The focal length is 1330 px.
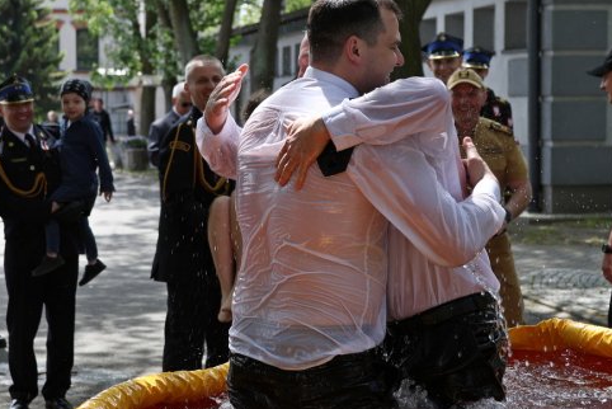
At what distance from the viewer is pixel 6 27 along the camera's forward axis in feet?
215

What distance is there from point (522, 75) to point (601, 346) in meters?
17.0

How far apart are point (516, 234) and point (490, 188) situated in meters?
14.6

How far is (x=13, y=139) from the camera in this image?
8901mm

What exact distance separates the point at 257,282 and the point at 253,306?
0.07 metres

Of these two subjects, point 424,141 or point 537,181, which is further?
point 537,181

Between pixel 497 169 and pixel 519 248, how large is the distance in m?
9.23

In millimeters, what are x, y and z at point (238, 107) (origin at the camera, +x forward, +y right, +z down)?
(40501, -2067, -2954)

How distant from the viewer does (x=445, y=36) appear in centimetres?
909

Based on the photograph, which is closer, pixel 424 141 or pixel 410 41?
pixel 424 141

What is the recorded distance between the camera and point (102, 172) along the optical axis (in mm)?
10667

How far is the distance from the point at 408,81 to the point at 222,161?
1.25m

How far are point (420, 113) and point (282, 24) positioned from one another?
118 ft

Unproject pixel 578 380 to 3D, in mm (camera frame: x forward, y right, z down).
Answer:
(5241, 1065, 688)

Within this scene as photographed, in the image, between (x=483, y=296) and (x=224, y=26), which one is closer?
(x=483, y=296)

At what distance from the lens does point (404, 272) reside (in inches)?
152

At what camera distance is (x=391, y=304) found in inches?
154

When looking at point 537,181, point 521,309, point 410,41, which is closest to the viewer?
point 521,309

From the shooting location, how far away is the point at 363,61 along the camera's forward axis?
377 cm

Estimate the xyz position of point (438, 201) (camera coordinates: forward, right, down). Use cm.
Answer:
(355, 35, -1)

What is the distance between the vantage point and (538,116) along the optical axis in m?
21.5

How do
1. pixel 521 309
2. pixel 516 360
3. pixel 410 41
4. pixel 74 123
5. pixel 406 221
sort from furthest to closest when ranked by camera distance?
pixel 410 41, pixel 74 123, pixel 521 309, pixel 516 360, pixel 406 221

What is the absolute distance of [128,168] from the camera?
3839cm
